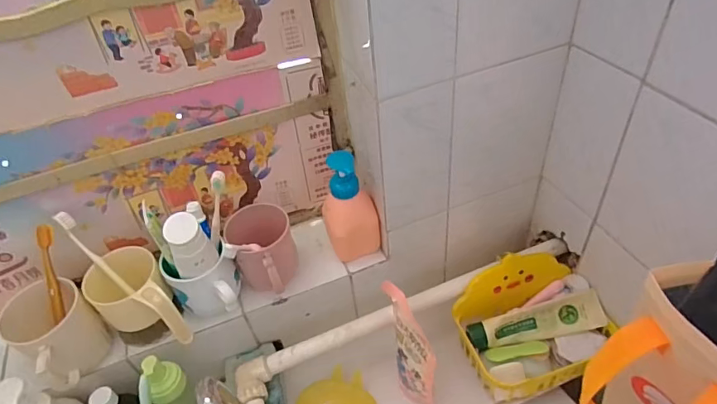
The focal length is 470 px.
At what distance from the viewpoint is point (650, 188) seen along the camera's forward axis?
1.625ft

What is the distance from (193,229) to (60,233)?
178 mm

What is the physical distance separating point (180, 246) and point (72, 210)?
172 mm

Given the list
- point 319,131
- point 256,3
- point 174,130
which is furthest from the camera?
point 319,131

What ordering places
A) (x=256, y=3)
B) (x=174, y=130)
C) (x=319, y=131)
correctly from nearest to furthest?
(x=256, y=3) → (x=174, y=130) → (x=319, y=131)

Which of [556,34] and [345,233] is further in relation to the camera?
[345,233]

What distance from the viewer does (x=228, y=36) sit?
0.51 m

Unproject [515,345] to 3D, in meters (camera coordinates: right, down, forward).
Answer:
(0.209, 0.192, 0.620)

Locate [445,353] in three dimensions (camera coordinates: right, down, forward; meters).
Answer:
(0.126, 0.219, 0.669)

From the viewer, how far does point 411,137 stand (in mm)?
523

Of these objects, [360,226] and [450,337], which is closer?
[360,226]

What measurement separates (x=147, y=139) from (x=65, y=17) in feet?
0.50

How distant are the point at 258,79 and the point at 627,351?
465 mm

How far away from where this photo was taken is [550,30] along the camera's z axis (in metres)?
0.50

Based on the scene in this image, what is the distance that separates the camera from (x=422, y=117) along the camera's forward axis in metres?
0.51

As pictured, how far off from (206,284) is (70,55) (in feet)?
0.94

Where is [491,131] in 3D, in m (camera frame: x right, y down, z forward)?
(0.164, -0.087, 0.574)

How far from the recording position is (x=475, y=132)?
56.4cm

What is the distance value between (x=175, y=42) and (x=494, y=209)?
1.537 ft

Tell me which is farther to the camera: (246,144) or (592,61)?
(246,144)

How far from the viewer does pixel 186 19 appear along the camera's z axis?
19.14 inches

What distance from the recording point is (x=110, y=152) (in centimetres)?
54.4

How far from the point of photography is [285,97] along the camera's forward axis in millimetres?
585
